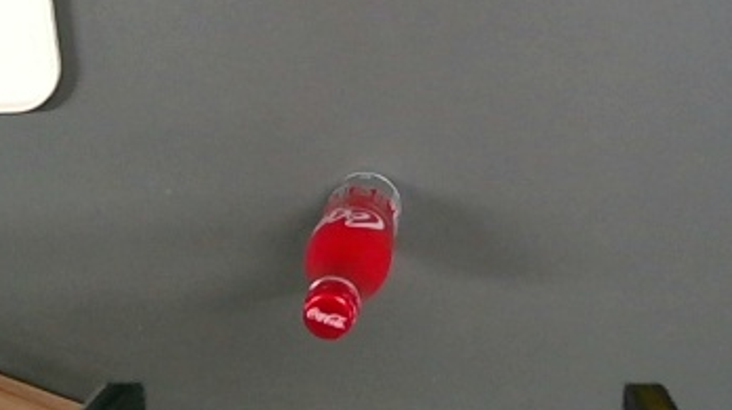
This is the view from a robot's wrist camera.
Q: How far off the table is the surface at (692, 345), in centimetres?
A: 0.0cm
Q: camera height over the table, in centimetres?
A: 58.0cm
